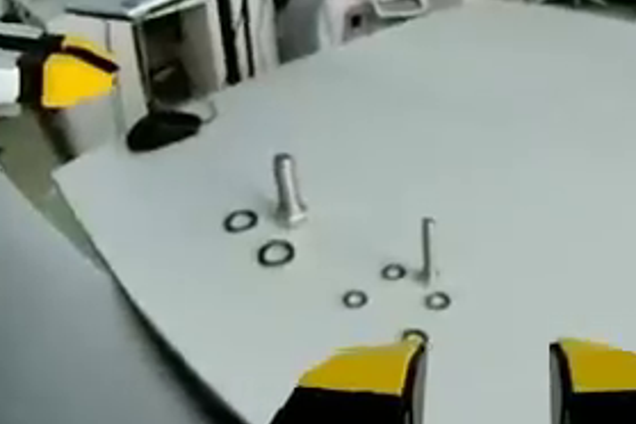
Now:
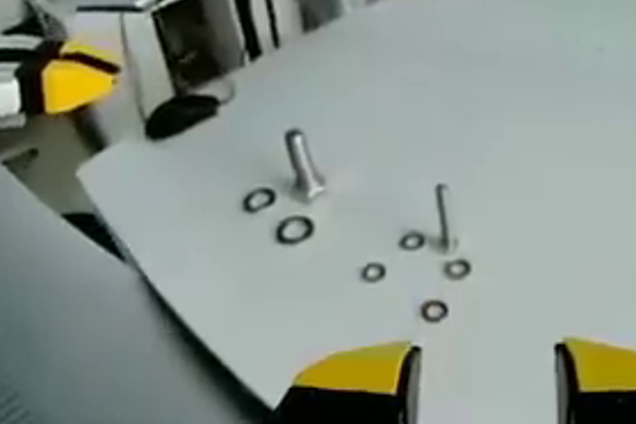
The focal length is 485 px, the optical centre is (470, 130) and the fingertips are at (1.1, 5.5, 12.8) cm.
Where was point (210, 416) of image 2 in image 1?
out of view
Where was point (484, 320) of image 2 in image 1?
[465, 351]
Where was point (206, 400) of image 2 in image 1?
[186, 420]
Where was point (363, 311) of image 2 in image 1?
[343, 335]
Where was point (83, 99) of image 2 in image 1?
[80, 96]
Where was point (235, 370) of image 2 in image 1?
[216, 389]
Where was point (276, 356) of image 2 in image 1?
[258, 376]
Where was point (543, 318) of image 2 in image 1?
[522, 349]
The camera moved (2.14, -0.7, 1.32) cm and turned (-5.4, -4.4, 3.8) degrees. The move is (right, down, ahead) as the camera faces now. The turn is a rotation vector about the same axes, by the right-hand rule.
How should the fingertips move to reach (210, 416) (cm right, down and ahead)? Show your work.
Same point in image 1: out of view, so can't triangulate
Depth ≈ 24.5 cm
Right of the camera ≈ -17.1 cm
Down from the camera ≈ 18.8 cm
Offset = (right, down, depth) - fingertips = (-17.1, 18.8, 24.5) - (1.1, 5.5, 12.8) = (-18.2, 13.3, 11.7) cm
If I closed now, would that point be between the fingertips? no
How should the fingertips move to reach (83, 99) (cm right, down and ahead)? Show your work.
Same point in image 1: (80, 96)
Lens distortion: too large to triangulate
Depth ≈ 22.0 cm
Right of the camera ≈ -23.0 cm
Down from the camera ≈ -1.9 cm
Offset = (right, down, depth) - fingertips = (-23.0, -1.9, 22.0) - (1.1, 5.5, 12.8) = (-24.1, -7.4, 9.2) cm
If I closed now, would that point be between the fingertips? no
